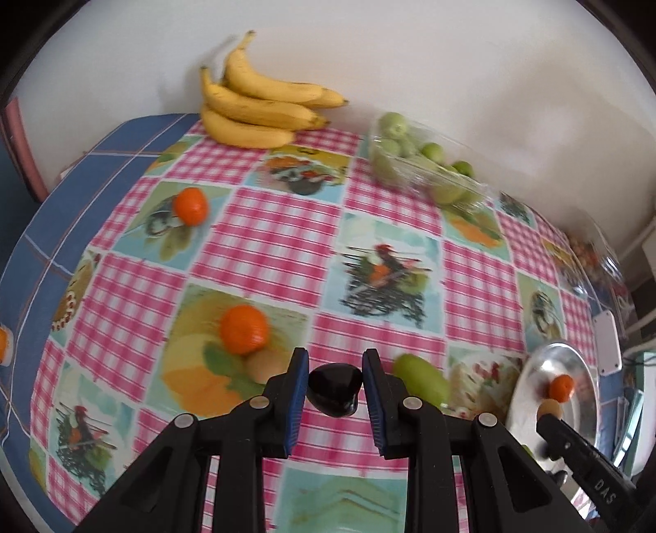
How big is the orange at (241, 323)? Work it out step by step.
Actual size ≈ 3.4 cm
Opposite edges: (234, 306), (253, 351)
Size in pixels = √((253 − 234)² + (351 − 306)²) = 49 px
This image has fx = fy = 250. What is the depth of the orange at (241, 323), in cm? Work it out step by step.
Distance from the camera = focal length × actual size / size in pixels = 250 × 3.4 / 49 = 17.3 cm
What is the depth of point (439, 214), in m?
0.296
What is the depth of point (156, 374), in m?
0.161
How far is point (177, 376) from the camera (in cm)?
16.5
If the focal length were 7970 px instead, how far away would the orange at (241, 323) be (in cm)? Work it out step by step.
Distance from the camera = focal length × actual size / size in pixels = 7970 × 3.4 / 49 = 553.0 cm
